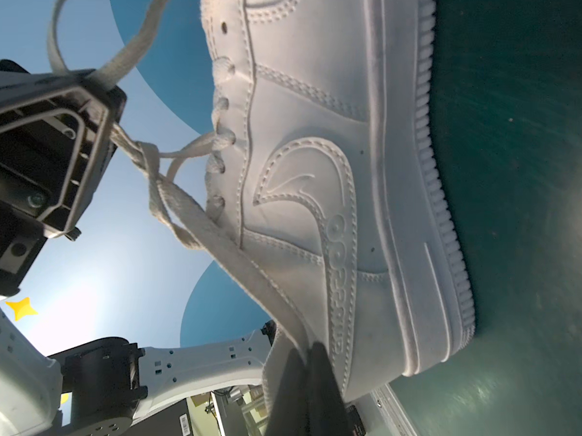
Prompt: Which is the far one, the spot at 43,369 or the spot at 318,372?
Response: the spot at 43,369

Prompt: The spot at 451,98 closer than the spot at 516,320?
Response: yes

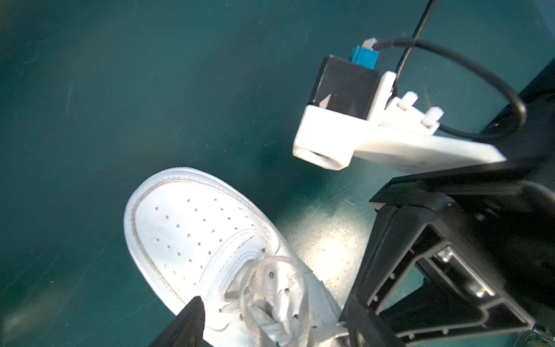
Prompt: Which is the far one, the spot at 183,245 or the spot at 434,228?
Response: the spot at 183,245

Prompt: The spot at 316,132 closer than the spot at 46,110?
Response: yes

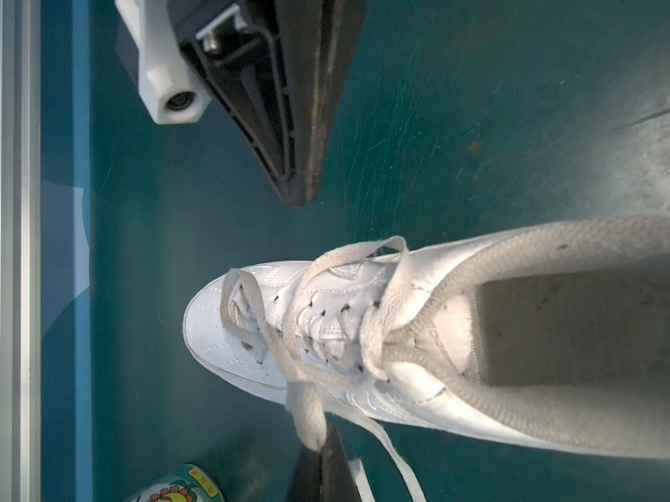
Prompt: Which is the far one, the spot at 262,313 or the spot at 9,160?
Response: the spot at 9,160

Prompt: The spot at 625,104 closer than the spot at 442,293?
Response: no

